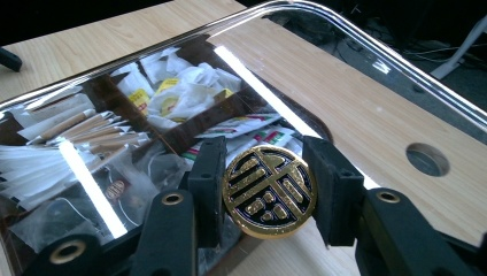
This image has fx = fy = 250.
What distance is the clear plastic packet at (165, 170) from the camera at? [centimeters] 20.9 cm
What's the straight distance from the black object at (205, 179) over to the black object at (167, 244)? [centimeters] 2.7 cm
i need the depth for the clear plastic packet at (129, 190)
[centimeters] 19.3 cm
